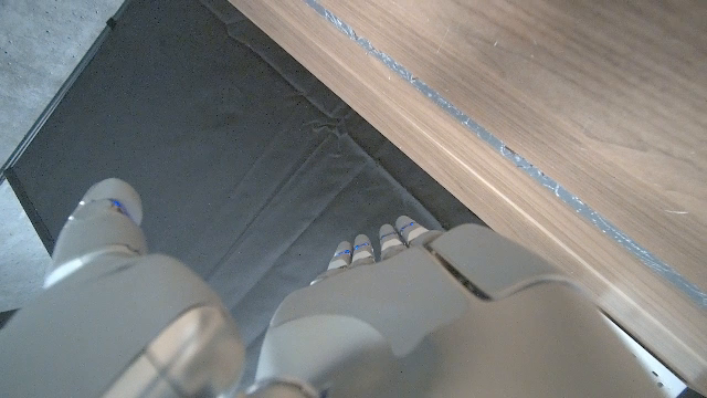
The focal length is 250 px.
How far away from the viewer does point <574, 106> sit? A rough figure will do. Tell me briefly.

Depth: 143 mm.

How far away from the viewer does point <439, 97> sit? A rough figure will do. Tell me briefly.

Depth: 245 mm.

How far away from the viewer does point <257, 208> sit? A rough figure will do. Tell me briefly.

Depth: 577 mm.

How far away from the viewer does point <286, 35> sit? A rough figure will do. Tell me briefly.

Depth: 486 mm.

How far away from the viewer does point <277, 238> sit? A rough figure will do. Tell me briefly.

Depth: 559 mm.

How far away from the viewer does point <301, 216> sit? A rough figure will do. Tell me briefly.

Depth: 553 mm.

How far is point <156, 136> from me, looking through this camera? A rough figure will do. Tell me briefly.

Close to 663 mm.

